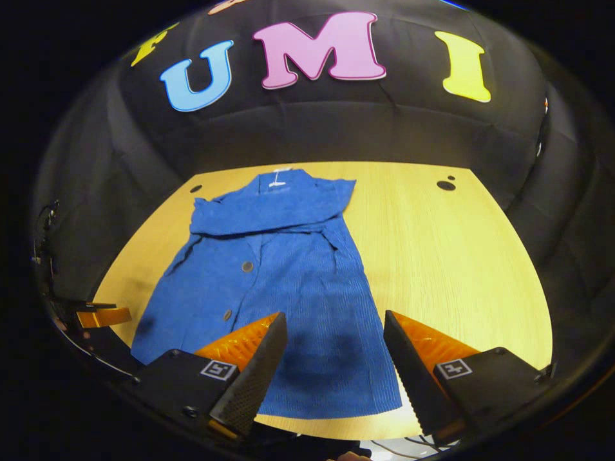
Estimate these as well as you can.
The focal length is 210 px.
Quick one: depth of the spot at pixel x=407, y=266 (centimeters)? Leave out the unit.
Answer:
30.0
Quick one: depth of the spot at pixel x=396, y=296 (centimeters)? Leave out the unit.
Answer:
26.3
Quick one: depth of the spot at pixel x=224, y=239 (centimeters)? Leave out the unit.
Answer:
41.5
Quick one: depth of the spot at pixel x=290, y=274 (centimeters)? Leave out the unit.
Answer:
32.2
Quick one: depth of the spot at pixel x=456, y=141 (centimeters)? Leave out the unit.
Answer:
46.0
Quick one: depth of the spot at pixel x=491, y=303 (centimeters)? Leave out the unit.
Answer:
20.1
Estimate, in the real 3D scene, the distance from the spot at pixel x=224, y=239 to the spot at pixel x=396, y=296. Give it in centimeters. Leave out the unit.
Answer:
34.9
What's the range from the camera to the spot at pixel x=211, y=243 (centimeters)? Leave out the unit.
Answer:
41.2
